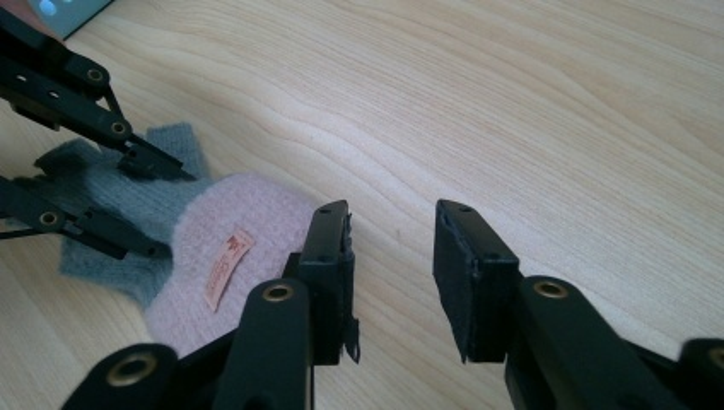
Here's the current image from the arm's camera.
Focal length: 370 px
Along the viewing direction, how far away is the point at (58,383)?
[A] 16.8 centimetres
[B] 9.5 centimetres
A
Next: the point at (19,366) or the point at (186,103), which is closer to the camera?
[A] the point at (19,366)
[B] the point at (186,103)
A
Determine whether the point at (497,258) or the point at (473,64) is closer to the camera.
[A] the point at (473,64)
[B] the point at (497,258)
B
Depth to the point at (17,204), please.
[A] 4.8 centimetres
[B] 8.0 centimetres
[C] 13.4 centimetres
C
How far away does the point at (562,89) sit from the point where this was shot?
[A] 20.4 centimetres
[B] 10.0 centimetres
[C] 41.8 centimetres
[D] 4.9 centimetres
A
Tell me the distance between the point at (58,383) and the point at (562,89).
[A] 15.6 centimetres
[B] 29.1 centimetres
B
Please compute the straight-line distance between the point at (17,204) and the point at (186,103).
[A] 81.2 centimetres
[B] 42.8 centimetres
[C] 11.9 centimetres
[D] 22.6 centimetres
C
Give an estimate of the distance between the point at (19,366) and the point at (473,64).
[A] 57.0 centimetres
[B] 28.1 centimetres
B
